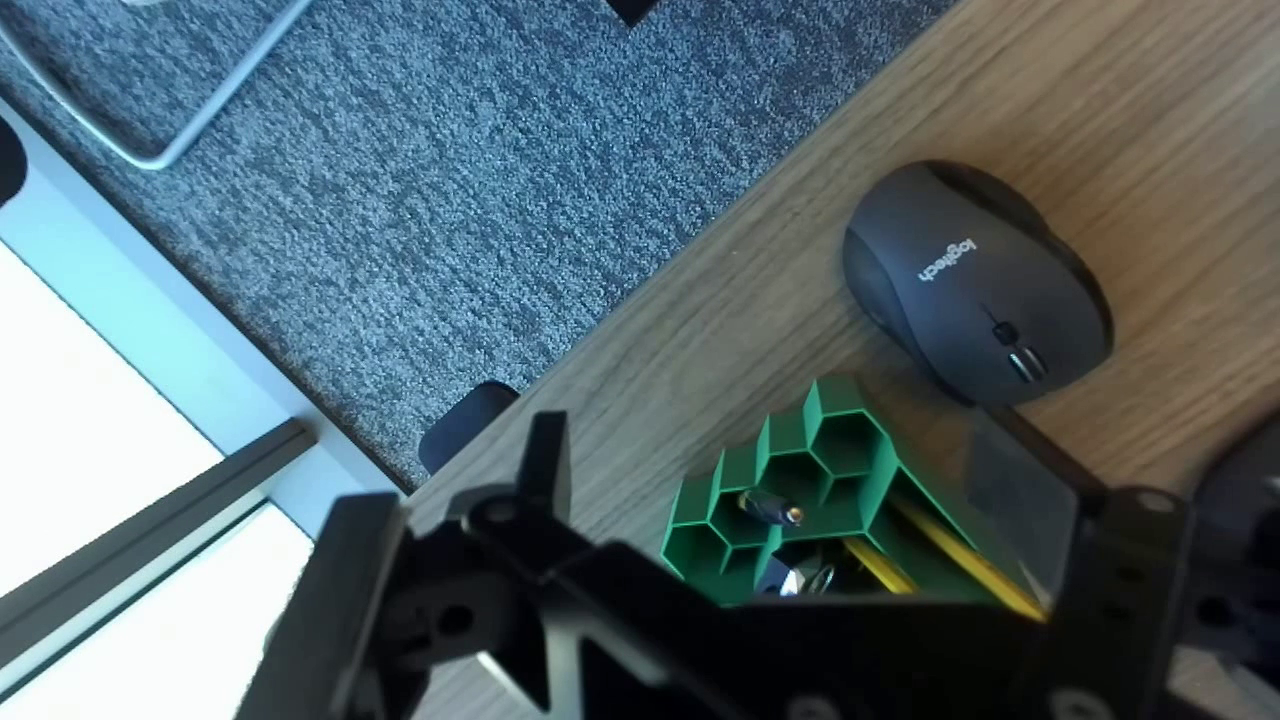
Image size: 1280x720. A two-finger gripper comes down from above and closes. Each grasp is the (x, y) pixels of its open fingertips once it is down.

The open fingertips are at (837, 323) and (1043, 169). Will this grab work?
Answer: Yes

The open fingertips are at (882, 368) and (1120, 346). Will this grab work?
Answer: No

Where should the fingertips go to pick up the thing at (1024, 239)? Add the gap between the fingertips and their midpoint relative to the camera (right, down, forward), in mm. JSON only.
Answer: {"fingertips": [[870, 356], [1071, 209]], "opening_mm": 87, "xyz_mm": [124, -28, 278]}

